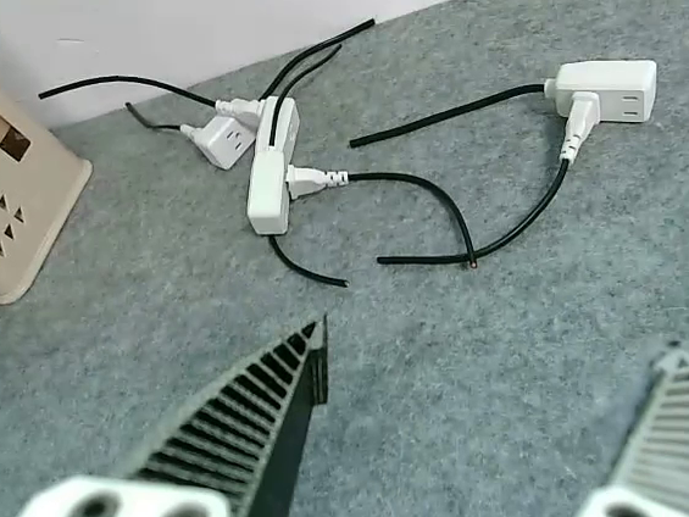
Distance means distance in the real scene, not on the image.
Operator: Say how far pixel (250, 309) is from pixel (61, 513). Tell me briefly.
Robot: About 25.9 cm, straight-line.
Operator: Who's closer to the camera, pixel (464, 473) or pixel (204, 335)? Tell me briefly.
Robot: Pretty sure it's pixel (464, 473).
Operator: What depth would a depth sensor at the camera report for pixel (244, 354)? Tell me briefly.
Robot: The depth is 31.5 cm.
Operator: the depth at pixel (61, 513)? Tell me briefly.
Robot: The depth is 7.3 cm.
